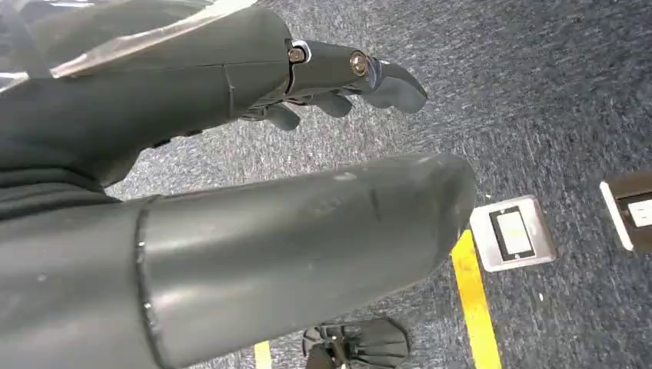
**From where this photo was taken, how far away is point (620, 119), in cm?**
55.2 cm

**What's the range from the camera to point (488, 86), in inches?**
25.5 in

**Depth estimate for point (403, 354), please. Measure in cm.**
63.2 cm

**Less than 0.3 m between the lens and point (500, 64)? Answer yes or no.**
No

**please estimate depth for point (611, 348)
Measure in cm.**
51.2 cm

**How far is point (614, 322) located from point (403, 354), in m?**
0.348 m

